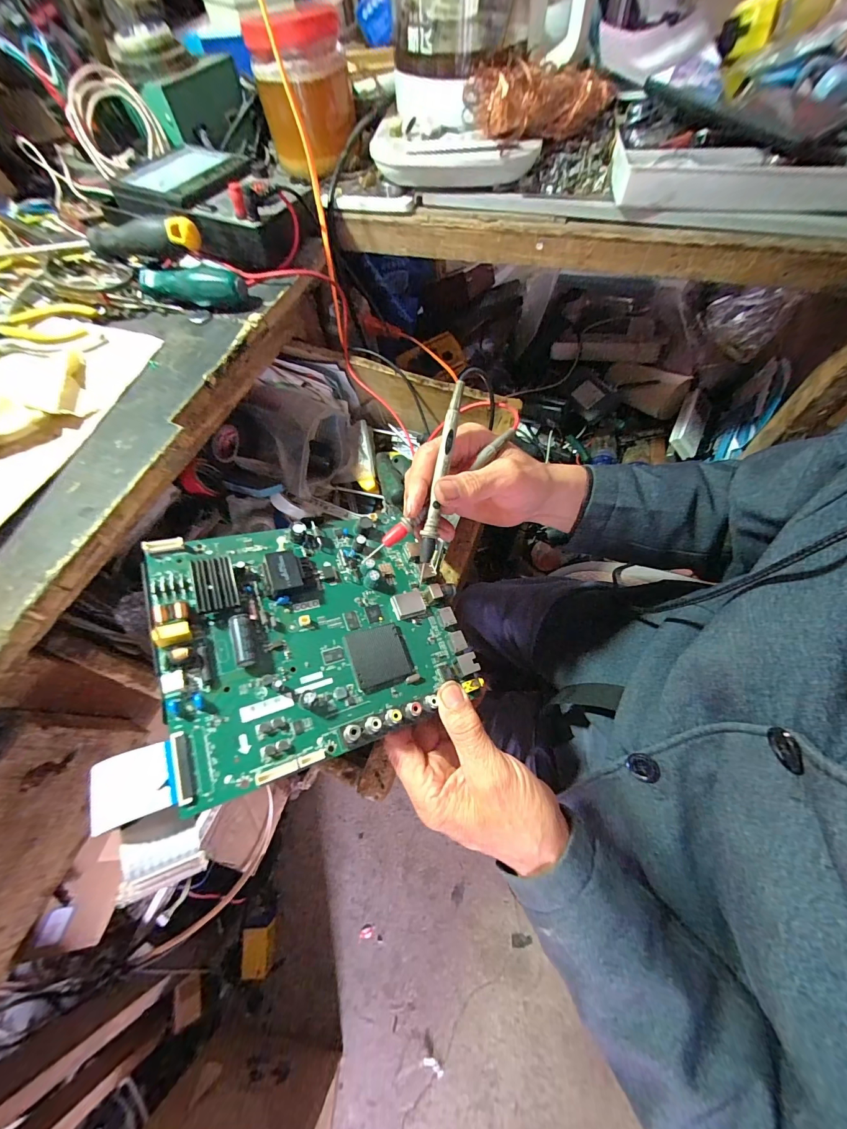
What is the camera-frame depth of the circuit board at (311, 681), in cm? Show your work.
Opposite edges: (161, 706), (479, 665)
Physical size across the line of sight ≈ 22.5 cm
Apparent size = √((479 - 161)² + (706 - 665)²) = 321 px
Focal length ≈ 390 px
Depth = focal length × physical size / apparent size = 390 × 22.5 / 321 = 27.3 cm
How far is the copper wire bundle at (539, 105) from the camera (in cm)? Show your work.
Opposite edges: (463, 93), (614, 97)
Physical size across the line of sight ≈ 14.4 cm
Apparent size = √((614 - 463)² + (97 - 93)²) = 151 px
Depth = focal length × physical size / apparent size = 390 × 14.4 / 151 = 37.2 cm
